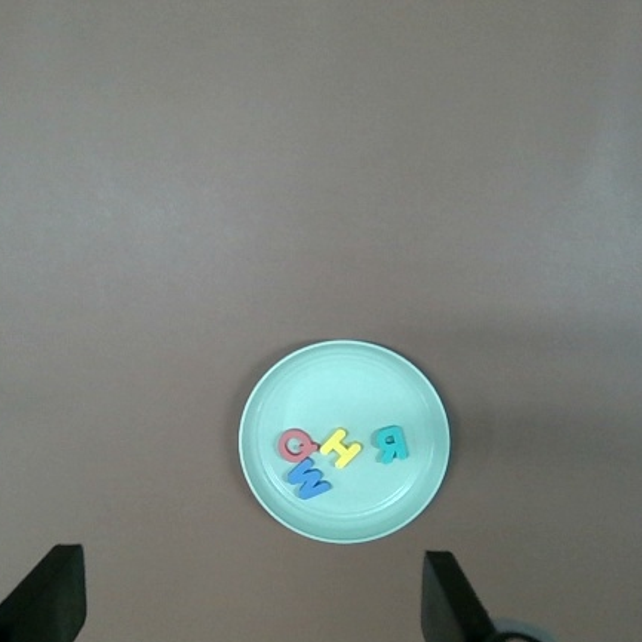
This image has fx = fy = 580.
**Question:** Are my finger tips less than 0.2 meters off from the green plate at (353, 386)?
**Answer:** No.

